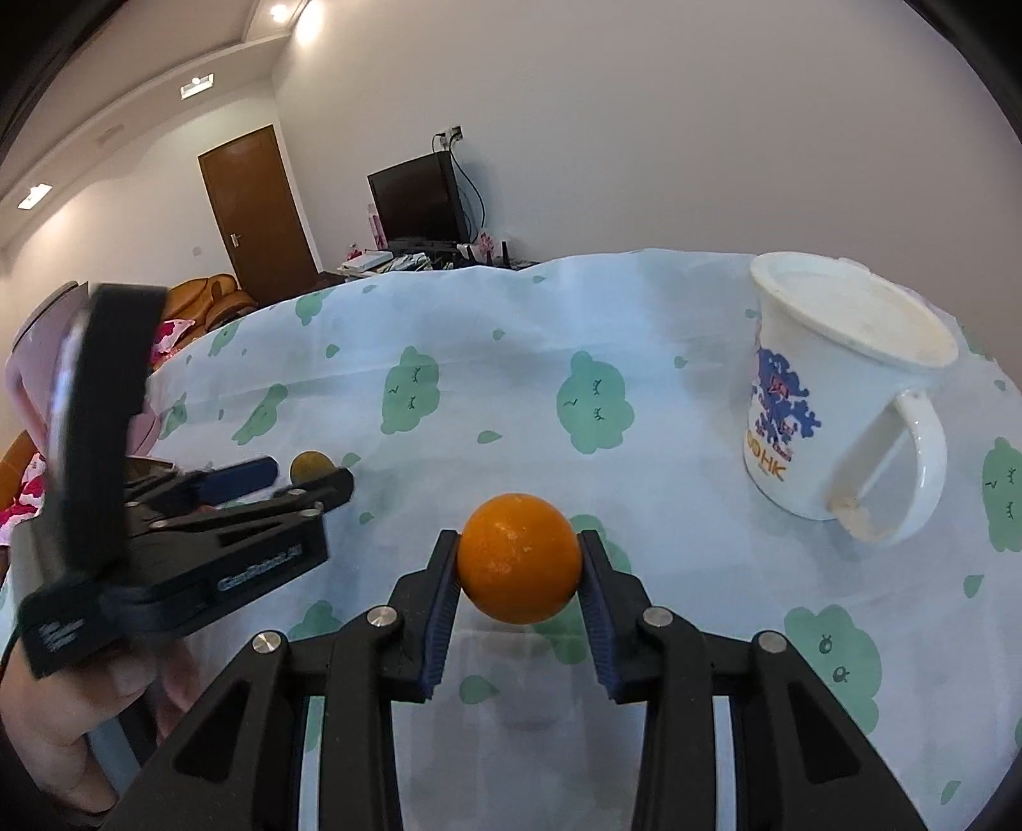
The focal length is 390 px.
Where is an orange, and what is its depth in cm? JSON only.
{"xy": [519, 558], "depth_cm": 9.7}
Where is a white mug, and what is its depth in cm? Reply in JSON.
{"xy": [817, 431], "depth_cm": 11.3}
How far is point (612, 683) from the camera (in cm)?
6.4
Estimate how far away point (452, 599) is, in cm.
9.9
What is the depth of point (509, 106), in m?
1.046
